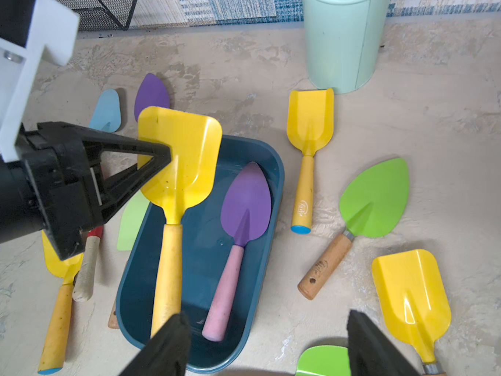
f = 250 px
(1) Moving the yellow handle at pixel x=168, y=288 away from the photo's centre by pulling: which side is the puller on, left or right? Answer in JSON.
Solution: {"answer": "left"}
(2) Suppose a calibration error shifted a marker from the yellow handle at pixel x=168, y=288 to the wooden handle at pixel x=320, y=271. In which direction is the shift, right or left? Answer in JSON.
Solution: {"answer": "right"}
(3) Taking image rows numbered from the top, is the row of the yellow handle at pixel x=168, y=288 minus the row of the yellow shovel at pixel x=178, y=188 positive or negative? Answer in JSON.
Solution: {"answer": "positive"}
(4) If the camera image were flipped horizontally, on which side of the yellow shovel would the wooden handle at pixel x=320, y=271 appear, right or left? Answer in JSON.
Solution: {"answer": "left"}
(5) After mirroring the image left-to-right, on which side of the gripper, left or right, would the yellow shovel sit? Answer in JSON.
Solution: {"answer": "right"}
